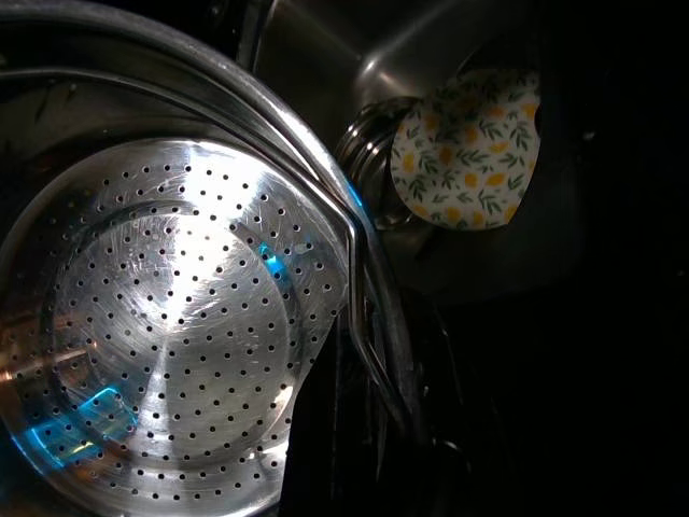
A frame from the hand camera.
What depth would a depth sensor at the camera report for the surface at 489,193?

42.1 cm

Is the surface at 478,72 more than 30 cm from where the picture was taken?

yep

Depth to the surface at 341,376, please.

7.1 cm

Please report how much more distance separates the camera from the surface at 408,51 than from the surface at 8,249.

41.5 cm

Need depth of the surface at 54,237 from the camera.

17.1 cm

So how far away from us is the surface at 50,215 in this picture?

16.7 cm

